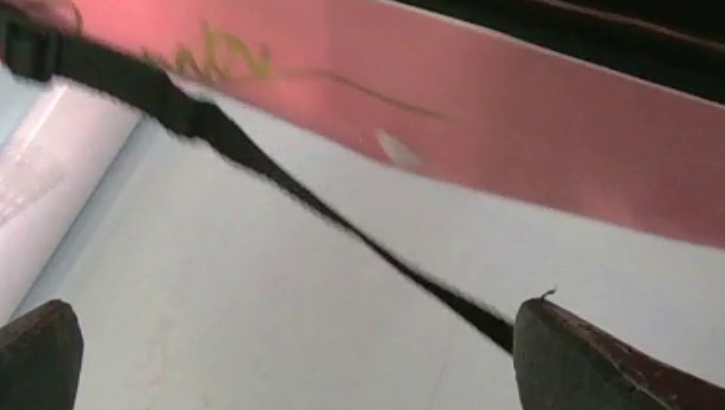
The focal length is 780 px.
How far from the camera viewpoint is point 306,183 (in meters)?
0.48

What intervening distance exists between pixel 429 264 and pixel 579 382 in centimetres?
32.2

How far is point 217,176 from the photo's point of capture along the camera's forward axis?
0.50 m

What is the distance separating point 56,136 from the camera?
0.51 metres

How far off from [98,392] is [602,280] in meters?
0.29

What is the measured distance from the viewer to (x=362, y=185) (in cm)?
47.3

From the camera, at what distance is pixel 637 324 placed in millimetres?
398

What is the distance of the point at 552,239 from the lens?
0.43m

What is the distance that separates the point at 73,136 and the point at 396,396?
28.0 cm

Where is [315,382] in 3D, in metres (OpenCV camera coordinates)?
(-0.026, 0.096, 0.421)

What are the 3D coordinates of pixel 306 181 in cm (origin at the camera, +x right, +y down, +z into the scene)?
(-3.6, -1.4, 48.4)

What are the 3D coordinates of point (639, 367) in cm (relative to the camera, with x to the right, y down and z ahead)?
(3.7, 2.2, 10.9)

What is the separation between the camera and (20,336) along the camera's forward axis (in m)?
0.12

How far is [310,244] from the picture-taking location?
46.2cm

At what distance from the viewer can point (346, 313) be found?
17.13 inches
